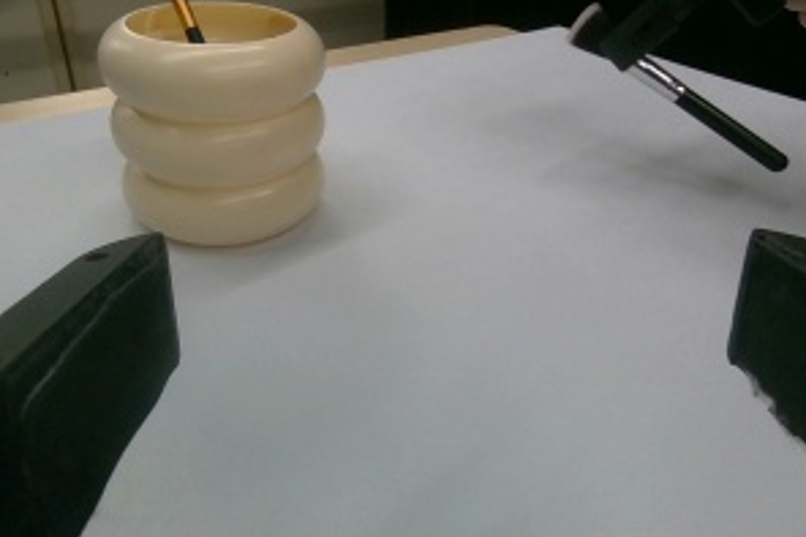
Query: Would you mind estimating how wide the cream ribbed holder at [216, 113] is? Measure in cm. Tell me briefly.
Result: 9.5 centimetres or so.
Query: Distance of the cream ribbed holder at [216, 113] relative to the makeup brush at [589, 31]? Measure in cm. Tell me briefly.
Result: My estimate is 24.0 centimetres.
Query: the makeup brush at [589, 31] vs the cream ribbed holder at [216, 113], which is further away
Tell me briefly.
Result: The makeup brush is further.
